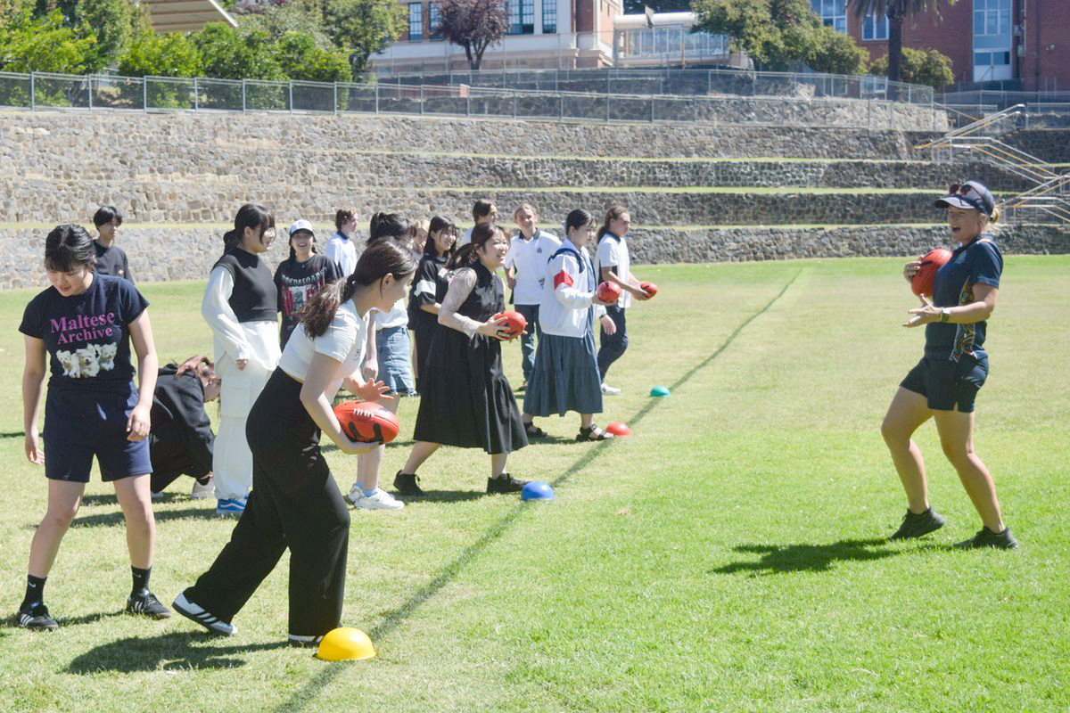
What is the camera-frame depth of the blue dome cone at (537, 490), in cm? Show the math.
Opposite edges: (520, 492), (553, 490)
Real size parallel to the image plane ≈ 22.3 cm
Size in pixels = √((553 − 520)² + (492 − 490)²) = 33 px
Focal length ≈ 1240 px
Distance = focal length × real size ÷ size in pixels = 1240 × 22.3 ÷ 33 = 837.9 cm
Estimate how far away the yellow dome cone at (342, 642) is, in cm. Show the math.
Opposite edges: (316, 653), (376, 652)
Real size parallel to the image plane ≈ 25.1 cm
Size in pixels = √((376 − 316)² + (653 − 652)²) = 60 px
Distance = focal length × real size ÷ size in pixels = 1240 × 25.1 ÷ 60 = 518.7 cm
